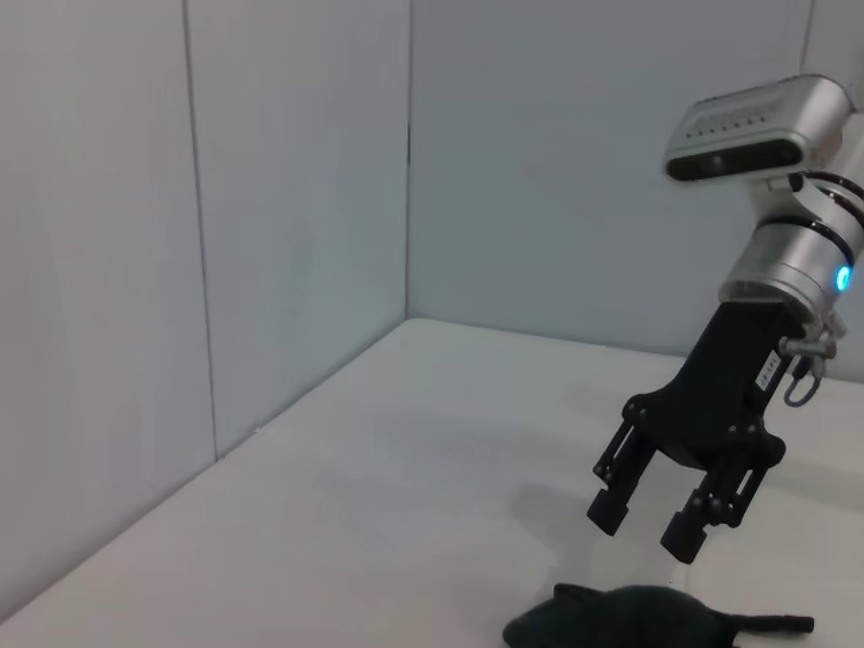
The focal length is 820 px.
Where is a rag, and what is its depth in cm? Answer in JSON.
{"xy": [621, 623], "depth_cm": 48.0}
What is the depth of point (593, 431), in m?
0.757
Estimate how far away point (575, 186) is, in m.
0.910
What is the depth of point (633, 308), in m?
0.932
